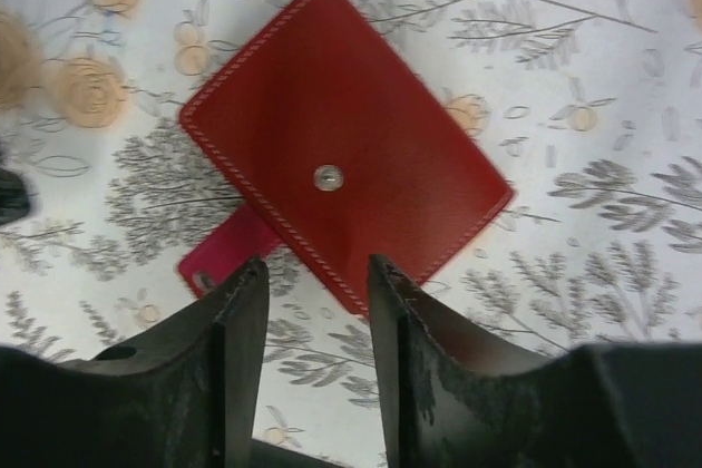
Query: Would the fingertips move past the red cover seen at (317, 100) with the gripper advancing 4 inches? Reply YES or NO.
Result: YES
Query: Using the wrist camera's axes, express the position of the red cover seen at (317, 100) relative to the metal snap seen at (330, 178) as left/right, up/down and forward/back distances.
Result: Left: 0.2 inches / up: 1.0 inches / back: 0.1 inches
